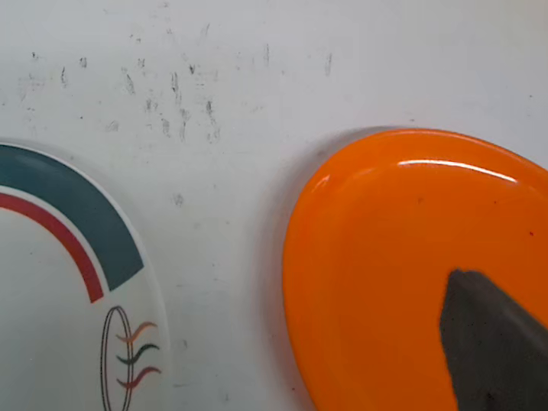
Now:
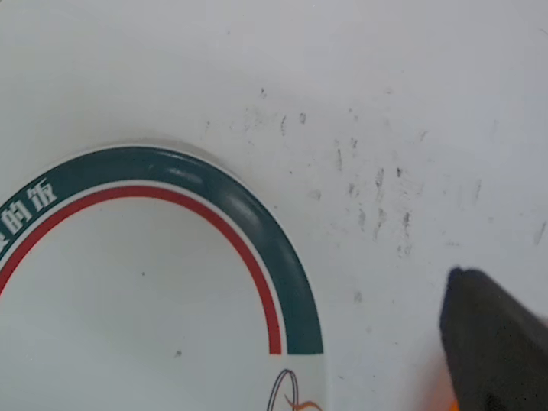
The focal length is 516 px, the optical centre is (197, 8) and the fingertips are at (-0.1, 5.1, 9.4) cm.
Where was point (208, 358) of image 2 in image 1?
[23, 347]
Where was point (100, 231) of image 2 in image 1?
out of view
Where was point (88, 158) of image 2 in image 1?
out of view
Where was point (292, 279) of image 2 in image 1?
[98, 215]
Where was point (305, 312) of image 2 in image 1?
[117, 239]
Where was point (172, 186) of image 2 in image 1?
out of view
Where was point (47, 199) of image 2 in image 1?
out of view
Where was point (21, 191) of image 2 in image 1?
out of view
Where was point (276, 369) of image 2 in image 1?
[102, 314]
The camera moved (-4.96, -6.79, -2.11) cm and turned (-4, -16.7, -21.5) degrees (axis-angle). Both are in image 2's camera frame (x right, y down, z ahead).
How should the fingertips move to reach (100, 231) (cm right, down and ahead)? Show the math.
Same point in image 1: out of view, so can't triangulate
Depth ≈ 27.7 cm
Right of the camera ≈ -5.2 cm
Down from the camera ≈ 11.2 cm
Offset = (right, down, depth) - fingertips = (-5.2, 11.2, 27.7) - (-0.1, 5.1, 9.4) = (-5.1, 6.1, 18.3) cm
Is that point where the fingertips would close? no
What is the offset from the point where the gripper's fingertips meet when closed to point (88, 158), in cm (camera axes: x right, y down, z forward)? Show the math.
Same point in image 1: out of view, so can't triangulate
Depth ≈ 28.6 cm
Right of the camera ≈ -6.0 cm
Down from the camera ≈ 7.8 cm
Offset = (right, down, depth) - fingertips = (-6.0, 7.8, 28.6) - (-0.1, 5.1, 9.4) = (-5.9, 2.7, 19.2) cm
Is that point where the fingertips would close? no
